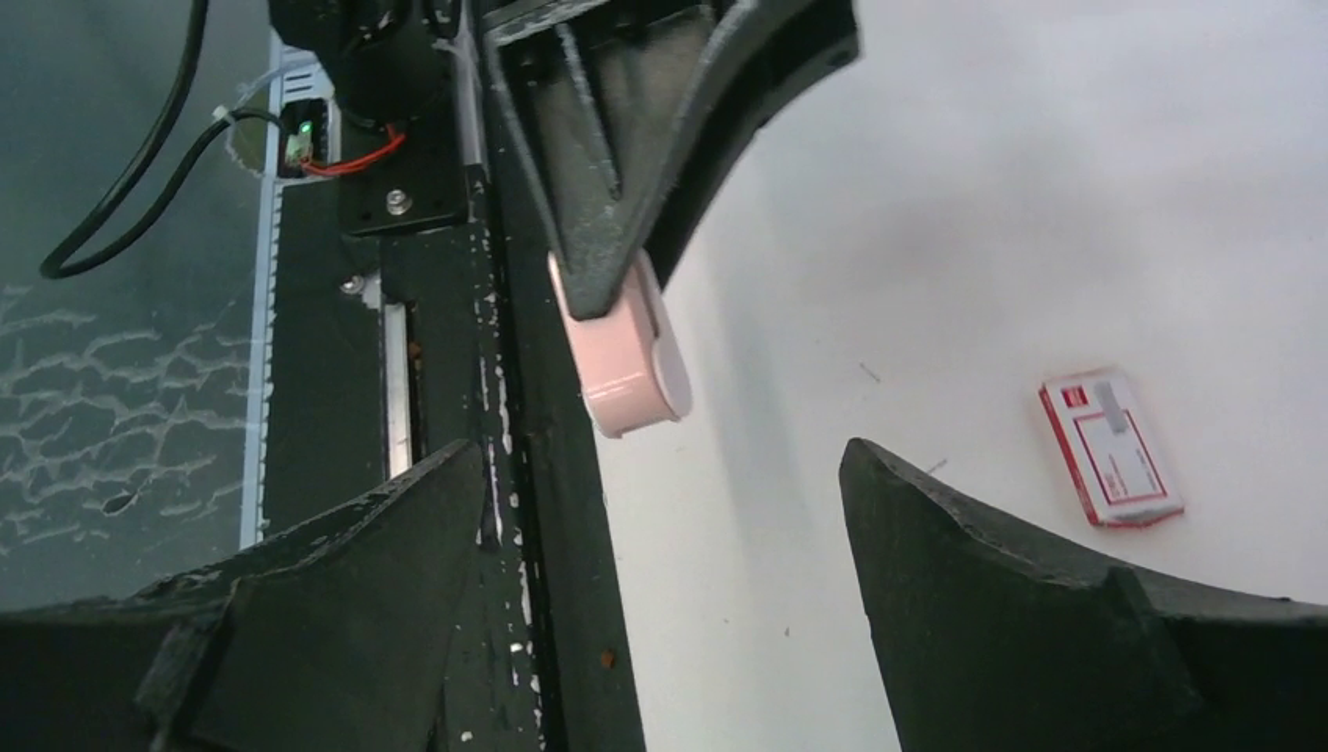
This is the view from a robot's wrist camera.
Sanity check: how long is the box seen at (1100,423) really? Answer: About 7.3 cm.
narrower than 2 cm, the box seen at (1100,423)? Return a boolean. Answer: False
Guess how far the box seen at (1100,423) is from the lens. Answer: About 31.4 cm.
